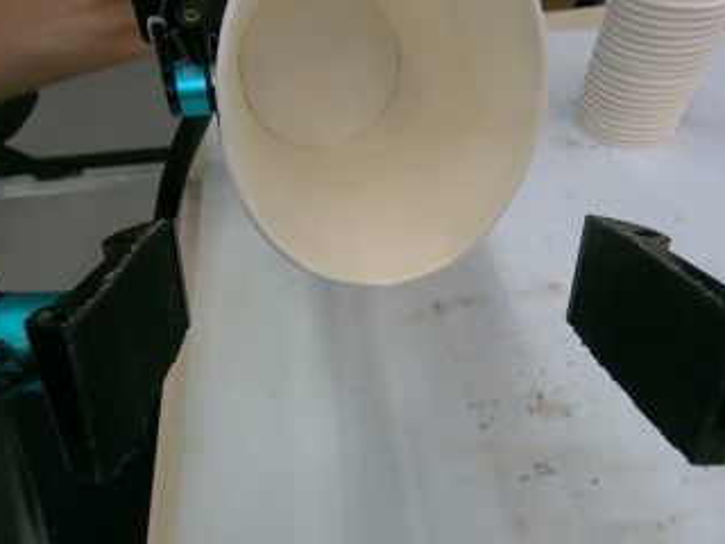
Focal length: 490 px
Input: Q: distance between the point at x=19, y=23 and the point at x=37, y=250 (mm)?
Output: 1283
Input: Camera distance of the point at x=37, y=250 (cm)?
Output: 135.0
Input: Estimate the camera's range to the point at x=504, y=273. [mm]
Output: 294
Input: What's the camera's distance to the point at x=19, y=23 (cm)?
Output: 28.9
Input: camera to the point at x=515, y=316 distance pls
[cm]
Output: 27.4
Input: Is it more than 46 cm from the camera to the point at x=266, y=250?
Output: no
